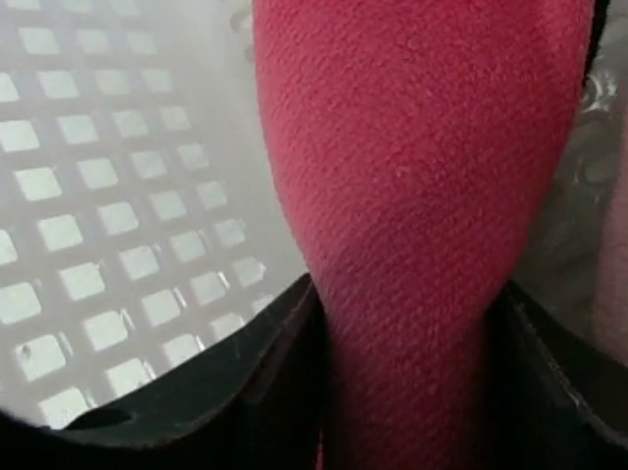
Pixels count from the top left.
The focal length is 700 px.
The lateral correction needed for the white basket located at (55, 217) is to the left.
